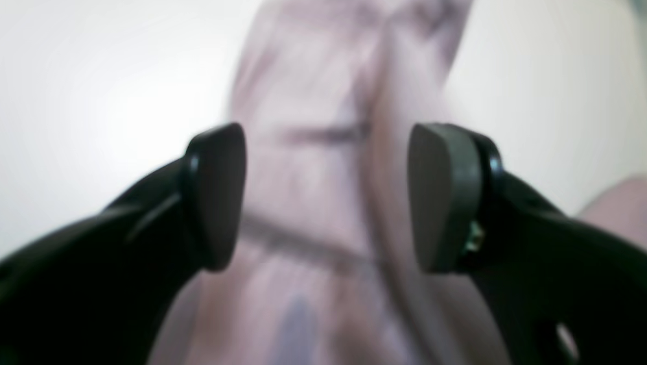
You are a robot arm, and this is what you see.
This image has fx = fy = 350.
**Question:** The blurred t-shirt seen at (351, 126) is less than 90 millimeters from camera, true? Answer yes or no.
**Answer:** No

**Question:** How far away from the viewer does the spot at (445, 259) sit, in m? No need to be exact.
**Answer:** Around 0.09 meters.

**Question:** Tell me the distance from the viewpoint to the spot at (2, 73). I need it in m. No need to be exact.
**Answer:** 0.17 meters.

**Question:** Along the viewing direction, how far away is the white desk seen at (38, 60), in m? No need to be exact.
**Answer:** Somewhere near 0.17 meters.

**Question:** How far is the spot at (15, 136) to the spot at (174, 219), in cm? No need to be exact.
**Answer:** Somewhere around 14 centimeters.

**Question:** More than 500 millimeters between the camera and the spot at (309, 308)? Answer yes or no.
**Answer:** No

